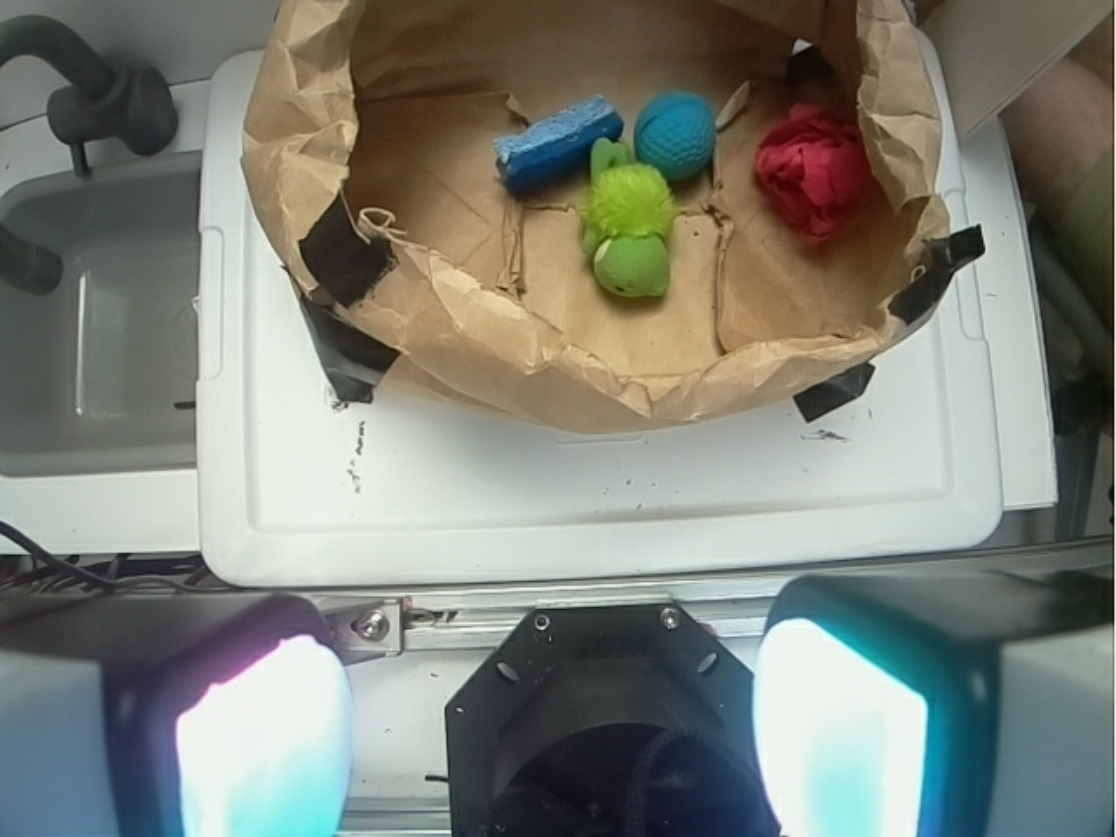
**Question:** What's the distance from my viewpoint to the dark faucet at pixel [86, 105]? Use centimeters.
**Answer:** 28.8 cm

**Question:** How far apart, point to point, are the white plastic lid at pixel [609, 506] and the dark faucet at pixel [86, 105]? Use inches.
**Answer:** 14.0 in

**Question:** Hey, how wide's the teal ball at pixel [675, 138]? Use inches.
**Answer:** 1.5 in

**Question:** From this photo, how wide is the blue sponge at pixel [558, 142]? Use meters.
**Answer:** 0.028 m

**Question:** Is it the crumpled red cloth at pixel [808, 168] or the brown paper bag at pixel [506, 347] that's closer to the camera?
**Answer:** The brown paper bag

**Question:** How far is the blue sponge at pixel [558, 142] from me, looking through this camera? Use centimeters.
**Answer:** 27.0 cm

